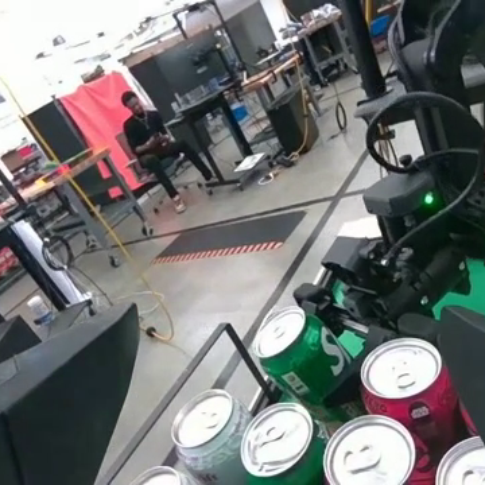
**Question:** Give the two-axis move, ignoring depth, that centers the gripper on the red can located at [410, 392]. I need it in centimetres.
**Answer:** Right: 9.0 centimetres, then down: 12.5 centimetres.

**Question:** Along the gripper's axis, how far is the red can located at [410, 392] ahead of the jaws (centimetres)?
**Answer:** 13.0 centimetres.

